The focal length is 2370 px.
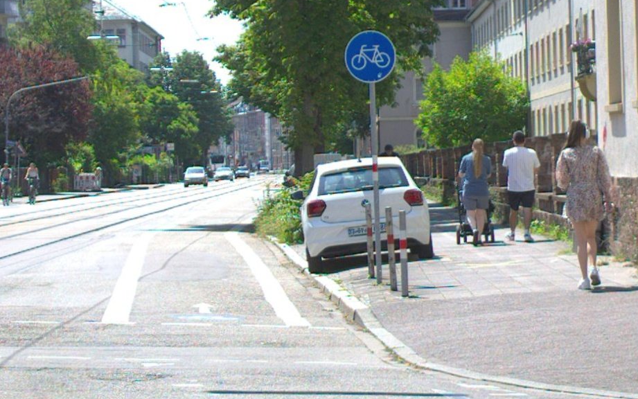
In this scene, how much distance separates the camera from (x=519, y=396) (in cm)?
1553

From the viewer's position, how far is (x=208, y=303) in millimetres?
25486

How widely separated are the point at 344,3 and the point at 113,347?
98.7 feet

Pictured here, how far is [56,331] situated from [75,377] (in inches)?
168

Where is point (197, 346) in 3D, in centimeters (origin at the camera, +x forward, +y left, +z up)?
(1963, 100, -120)

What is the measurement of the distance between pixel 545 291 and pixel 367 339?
340cm

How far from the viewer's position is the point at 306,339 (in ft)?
68.2

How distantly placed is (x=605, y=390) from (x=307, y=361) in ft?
9.78

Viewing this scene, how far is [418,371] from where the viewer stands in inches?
692

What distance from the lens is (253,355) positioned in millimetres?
18719

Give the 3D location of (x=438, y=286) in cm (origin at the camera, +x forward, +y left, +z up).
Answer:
(2594, -131, -95)

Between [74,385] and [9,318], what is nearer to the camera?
[74,385]

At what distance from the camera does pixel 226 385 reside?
16.2m

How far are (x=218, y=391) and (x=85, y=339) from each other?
4.55 metres

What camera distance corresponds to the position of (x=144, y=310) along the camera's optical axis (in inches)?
942

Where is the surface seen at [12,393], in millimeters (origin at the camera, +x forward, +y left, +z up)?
(15463, 1997, -1256)

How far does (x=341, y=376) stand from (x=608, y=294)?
6.63m

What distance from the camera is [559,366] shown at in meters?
17.6

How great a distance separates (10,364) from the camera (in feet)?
58.5
